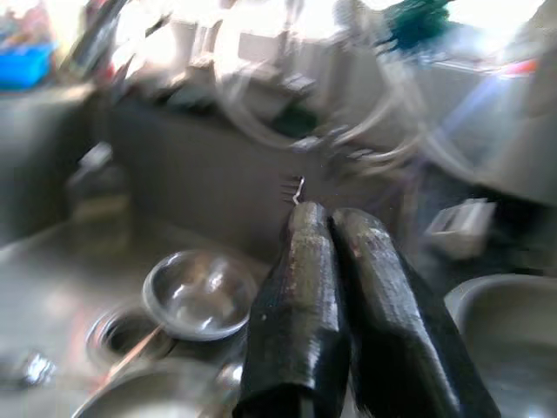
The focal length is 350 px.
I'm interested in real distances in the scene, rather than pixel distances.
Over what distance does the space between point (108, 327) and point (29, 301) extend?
0.118m

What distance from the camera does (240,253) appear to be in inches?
22.90

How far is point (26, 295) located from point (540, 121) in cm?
63.0

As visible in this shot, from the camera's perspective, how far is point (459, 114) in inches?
16.48

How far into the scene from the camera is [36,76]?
50.3 centimetres

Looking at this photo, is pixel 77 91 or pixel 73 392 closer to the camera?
pixel 73 392

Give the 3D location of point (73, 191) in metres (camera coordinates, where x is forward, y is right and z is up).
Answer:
(0.502, -0.304, 0.023)

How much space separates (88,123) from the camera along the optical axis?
1.879 feet

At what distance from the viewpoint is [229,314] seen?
1.570 feet

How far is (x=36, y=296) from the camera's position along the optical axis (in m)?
0.471

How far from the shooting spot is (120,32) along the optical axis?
526 millimetres

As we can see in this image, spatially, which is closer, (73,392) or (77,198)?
(73,392)

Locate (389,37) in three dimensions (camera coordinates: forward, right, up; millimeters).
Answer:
(306, 95, 150)

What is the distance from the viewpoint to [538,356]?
178mm

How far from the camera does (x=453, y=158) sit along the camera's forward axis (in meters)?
0.415

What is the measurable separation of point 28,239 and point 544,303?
0.640 m

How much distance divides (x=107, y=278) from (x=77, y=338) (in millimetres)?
110

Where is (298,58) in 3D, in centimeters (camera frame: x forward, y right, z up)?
(46.7, 2.2, 20.0)

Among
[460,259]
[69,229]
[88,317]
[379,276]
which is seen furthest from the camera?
[69,229]

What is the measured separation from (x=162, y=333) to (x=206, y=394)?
0.399 feet

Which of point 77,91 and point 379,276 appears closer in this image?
point 379,276

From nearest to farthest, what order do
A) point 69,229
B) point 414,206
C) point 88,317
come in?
point 414,206, point 88,317, point 69,229

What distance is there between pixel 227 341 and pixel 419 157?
1.055 feet
